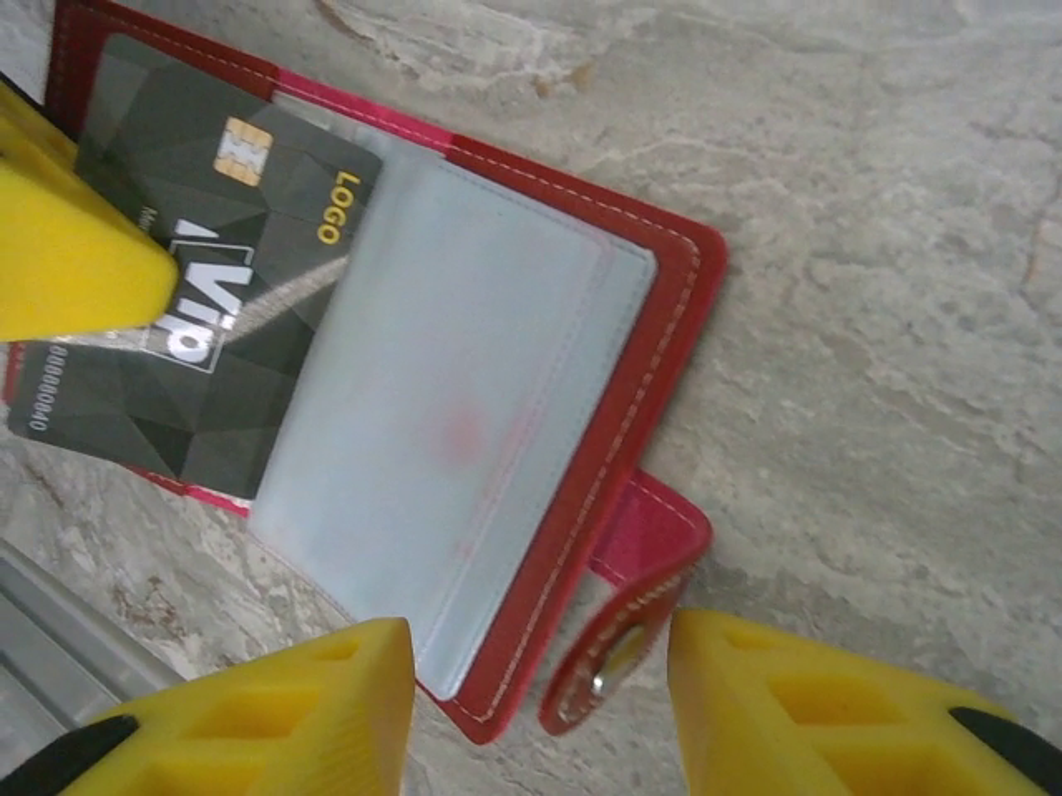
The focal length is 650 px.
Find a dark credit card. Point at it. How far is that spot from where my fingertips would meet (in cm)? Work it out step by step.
Where the fingertips would meet: pixel (540, 644), depth ≈ 9.3 cm
Dark credit card: pixel (244, 189), depth ≈ 13.0 cm
Ahead = object depth − fingertip depth = 13.0 − 9.3 = 3.7 cm
Right of the fingertips ≈ -5.9 cm
Down from the fingertips ≈ -7.8 cm
Straight-line distance = √(ahead² + right² + down²) = √(3.7² + (-5.9)² + (-7.8)²) = 10.5 cm
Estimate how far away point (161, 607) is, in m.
0.19
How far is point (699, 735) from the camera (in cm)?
7.9
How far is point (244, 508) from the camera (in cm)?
16.5
